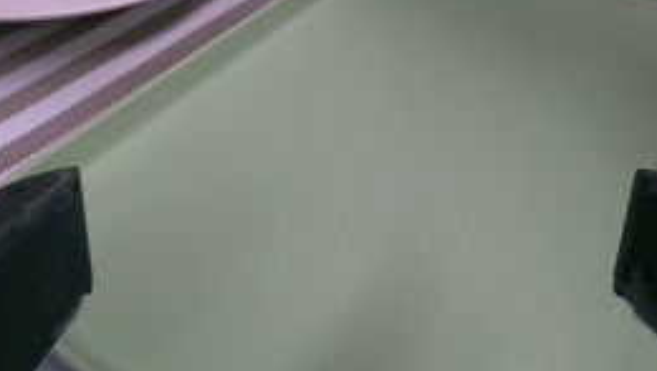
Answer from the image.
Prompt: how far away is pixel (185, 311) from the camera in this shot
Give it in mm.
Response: 169mm, roughly.

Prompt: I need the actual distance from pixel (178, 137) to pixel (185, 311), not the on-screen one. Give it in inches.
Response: Around 2.9in, point to point.

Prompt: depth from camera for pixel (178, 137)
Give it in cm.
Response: 21.1cm, roughly.

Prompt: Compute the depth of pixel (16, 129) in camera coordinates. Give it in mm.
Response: The camera is 204mm from pixel (16, 129).

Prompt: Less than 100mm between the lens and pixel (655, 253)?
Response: Yes.

